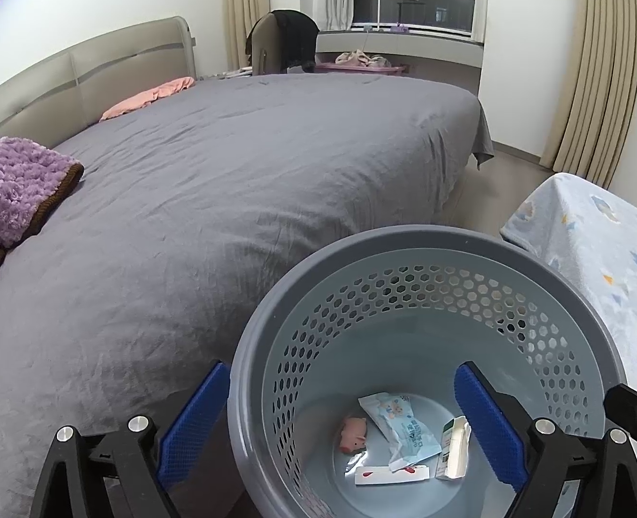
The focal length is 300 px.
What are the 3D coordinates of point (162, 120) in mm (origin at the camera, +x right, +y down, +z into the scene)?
(-470, -417, 724)

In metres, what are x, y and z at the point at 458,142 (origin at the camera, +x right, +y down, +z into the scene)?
(0.384, -0.337, 0.721)

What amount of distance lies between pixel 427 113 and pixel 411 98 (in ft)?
0.49

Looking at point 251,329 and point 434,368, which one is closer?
point 251,329

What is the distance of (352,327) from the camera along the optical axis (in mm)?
274

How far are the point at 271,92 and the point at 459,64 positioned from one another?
6.549ft

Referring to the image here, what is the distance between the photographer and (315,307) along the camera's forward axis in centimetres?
22.6

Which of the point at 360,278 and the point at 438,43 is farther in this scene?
the point at 438,43

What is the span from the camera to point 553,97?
1232 mm

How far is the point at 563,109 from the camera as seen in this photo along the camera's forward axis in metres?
1.17

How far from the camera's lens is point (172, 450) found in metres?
0.06

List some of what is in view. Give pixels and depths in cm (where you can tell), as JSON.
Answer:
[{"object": "purple fuzzy blanket", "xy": [0, 186]}, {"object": "small carton", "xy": [454, 446], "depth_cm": 28.4}, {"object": "bed", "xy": [227, 186], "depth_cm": 29.9}, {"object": "blue wet-wipe packet", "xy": [400, 422], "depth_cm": 31.6}, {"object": "pink pillow", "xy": [150, 96], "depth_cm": 143.0}, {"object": "grey perforated wastebasket", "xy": [439, 248], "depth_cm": 24.1}]

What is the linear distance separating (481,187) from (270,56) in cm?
153.5

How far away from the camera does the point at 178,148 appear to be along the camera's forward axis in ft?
1.40

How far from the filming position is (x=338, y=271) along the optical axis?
0.23 m

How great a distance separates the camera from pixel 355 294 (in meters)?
0.25

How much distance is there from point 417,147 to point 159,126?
63.3 cm

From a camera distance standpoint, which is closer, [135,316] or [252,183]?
[135,316]
